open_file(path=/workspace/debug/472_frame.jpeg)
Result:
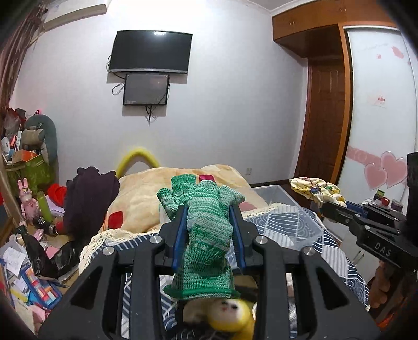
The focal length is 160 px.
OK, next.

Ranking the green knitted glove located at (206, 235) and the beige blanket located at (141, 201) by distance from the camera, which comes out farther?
The beige blanket
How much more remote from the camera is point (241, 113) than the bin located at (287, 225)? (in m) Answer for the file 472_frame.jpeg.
1.370 m
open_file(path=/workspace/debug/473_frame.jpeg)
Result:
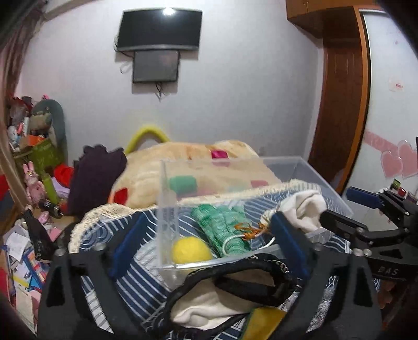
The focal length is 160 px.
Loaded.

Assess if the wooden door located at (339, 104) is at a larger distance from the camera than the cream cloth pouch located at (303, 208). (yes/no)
Yes
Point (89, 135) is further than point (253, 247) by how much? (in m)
1.015 m
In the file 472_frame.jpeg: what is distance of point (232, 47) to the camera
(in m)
1.358 m
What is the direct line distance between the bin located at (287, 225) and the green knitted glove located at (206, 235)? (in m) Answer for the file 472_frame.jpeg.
0.281 m
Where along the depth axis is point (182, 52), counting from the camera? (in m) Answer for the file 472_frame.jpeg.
1.185 m
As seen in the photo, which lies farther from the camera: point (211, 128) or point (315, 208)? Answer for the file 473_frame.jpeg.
Point (211, 128)
